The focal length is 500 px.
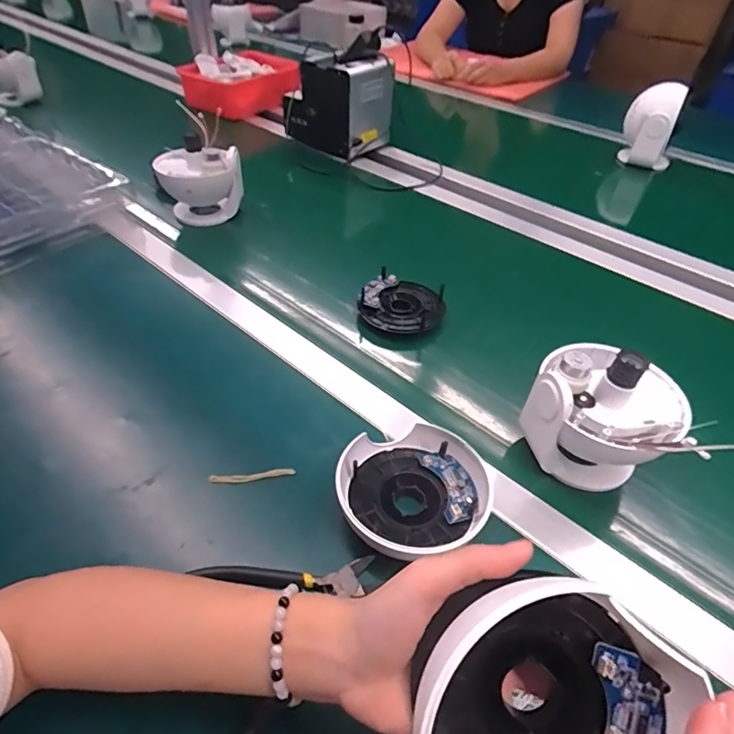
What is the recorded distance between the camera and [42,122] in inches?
44.82

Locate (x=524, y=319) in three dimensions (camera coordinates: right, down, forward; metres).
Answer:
(0.347, -0.103, 1.114)

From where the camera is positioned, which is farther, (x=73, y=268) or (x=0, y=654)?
(x=73, y=268)

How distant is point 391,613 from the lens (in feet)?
0.724

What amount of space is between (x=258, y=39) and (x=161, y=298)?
5.505 ft

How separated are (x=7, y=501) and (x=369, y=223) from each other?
79.9cm

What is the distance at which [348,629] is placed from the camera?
0.742 ft

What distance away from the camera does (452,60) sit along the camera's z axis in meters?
1.415

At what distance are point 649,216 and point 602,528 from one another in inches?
31.87

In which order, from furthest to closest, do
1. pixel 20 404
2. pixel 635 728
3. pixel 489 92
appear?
1. pixel 489 92
2. pixel 20 404
3. pixel 635 728

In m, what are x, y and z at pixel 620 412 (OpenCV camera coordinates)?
(0.207, 0.038, 0.412)

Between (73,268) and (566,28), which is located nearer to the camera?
(73,268)

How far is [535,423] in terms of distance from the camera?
16.73 inches

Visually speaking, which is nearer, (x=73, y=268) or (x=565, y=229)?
(x=73, y=268)

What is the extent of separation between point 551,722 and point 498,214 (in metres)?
0.864

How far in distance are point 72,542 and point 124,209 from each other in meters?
0.515

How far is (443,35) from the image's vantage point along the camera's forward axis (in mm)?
1640

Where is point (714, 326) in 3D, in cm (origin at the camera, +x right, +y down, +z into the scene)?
(64.1, -7.3, 93.9)

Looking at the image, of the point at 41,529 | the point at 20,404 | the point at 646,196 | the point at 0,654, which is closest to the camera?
the point at 0,654

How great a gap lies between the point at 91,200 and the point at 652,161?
0.998 metres

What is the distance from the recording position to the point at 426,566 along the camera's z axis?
0.739ft

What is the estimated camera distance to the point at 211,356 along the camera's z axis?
1.717 ft

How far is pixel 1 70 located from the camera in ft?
3.310
